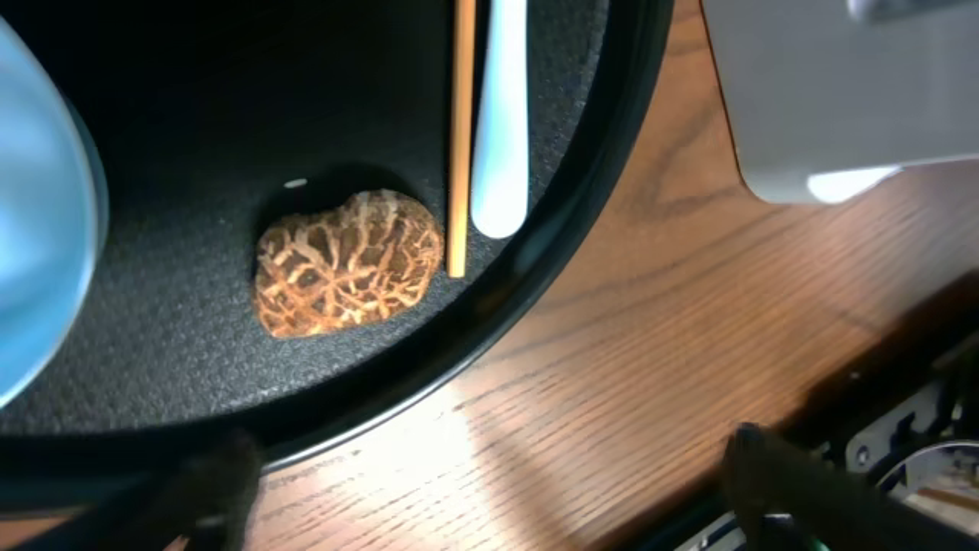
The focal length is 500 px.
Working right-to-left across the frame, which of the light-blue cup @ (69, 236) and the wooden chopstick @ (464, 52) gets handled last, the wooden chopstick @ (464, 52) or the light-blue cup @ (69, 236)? the light-blue cup
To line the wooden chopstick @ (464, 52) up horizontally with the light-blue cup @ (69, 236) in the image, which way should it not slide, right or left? right
